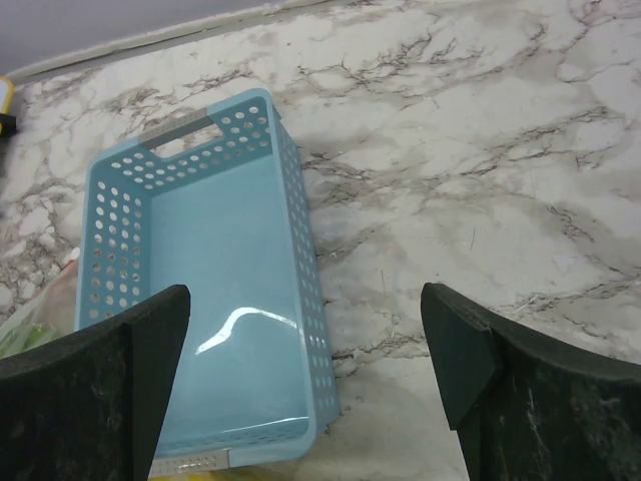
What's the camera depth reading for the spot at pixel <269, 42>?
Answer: 481 mm.
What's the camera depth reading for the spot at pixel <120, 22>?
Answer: 567 mm.
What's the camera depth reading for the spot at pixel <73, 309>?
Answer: 437 mm.
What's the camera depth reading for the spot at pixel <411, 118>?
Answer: 383 mm.
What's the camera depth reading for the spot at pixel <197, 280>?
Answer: 412 mm.
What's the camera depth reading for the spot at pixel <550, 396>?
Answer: 68 mm.
